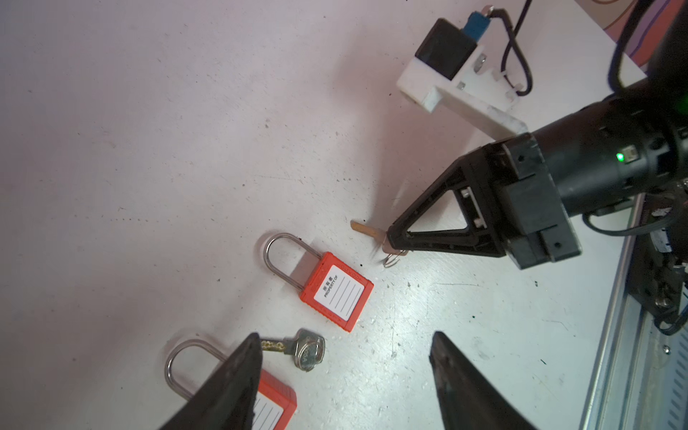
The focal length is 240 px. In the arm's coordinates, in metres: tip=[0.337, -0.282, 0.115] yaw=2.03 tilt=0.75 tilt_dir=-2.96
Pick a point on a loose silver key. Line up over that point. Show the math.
Loose silver key: at (307, 350)
Where the gripper would land: (311, 313)
Gap right in the image ≈ -0.003 m
Gap up in the image ≈ -0.023 m
Image right, in the arm's axes = (cos(yaw), sin(yaw)) = (cos(2.03), sin(2.03)) = (-0.443, 0.896)
Image up, in the arm's axes = (-sin(yaw), cos(yaw)) = (-0.896, -0.443)
Move = gap right * image right + gap up * image up = -0.003 * (-0.443, 0.896) + (-0.023) * (-0.896, -0.443) = (0.022, 0.008) m
Target = tip + move = (0.337, -0.282) + (0.022, 0.008) = (0.359, -0.274) m
Distance to move = sqrt(0.022^2 + 0.008^2) = 0.023 m
Lined up before the move (within 0.02 m)? 0.023 >= 0.02, so no
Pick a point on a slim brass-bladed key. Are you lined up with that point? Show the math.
Slim brass-bladed key: at (362, 228)
Where the gripper would land: (311, 313)
Gap right in the image ≈ 0.044 m
Gap up in the image ≈ 0.066 m
Image right, in the arm's axes = (cos(yaw), sin(yaw)) = (cos(2.03), sin(2.03)) = (-0.443, 0.896)
Image up, in the arm's axes = (-sin(yaw), cos(yaw)) = (-0.896, -0.443)
Move = gap right * image right + gap up * image up = 0.044 * (-0.443, 0.896) + 0.066 * (-0.896, -0.443) = (-0.079, 0.010) m
Target = tip + move = (0.337, -0.282) + (-0.079, 0.010) = (0.258, -0.272) m
Distance to move = sqrt((-0.079)^2 + 0.010^2) = 0.080 m
Lined up (within 0.02 m)? 0.080 >= 0.02, so no
